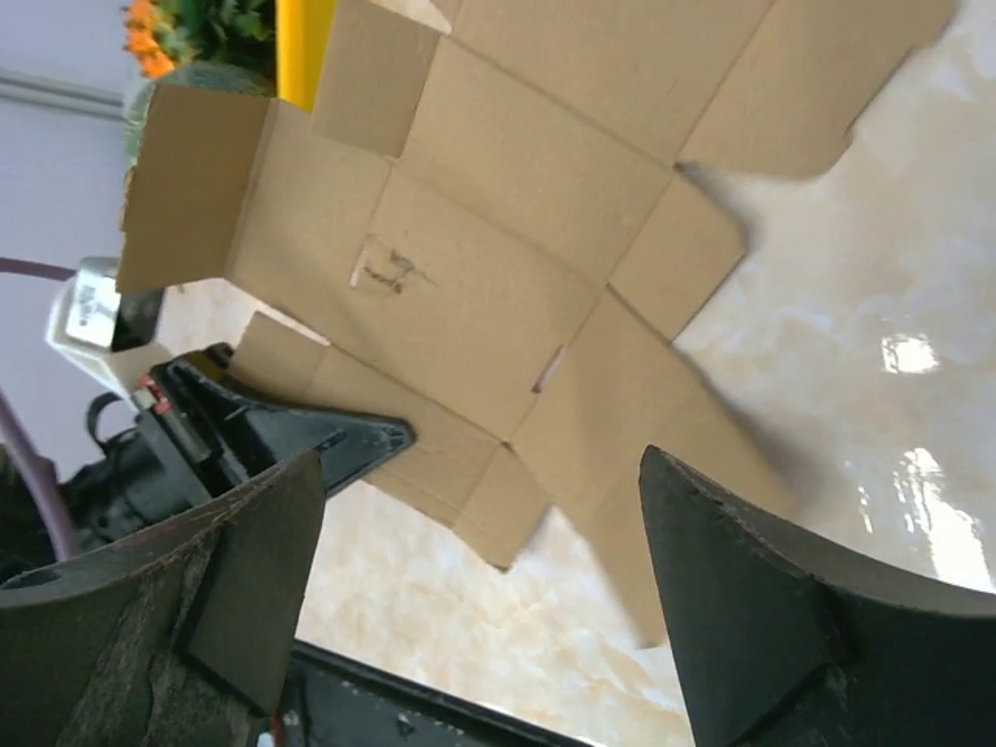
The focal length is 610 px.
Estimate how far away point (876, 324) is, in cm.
19.3
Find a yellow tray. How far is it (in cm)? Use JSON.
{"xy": [302, 73], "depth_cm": 35.5}
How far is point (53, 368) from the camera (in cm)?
78.5
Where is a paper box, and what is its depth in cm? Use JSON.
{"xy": [478, 217], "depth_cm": 27.6}
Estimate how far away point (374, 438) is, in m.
0.312
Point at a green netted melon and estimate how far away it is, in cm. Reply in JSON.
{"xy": [215, 77], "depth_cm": 37.9}
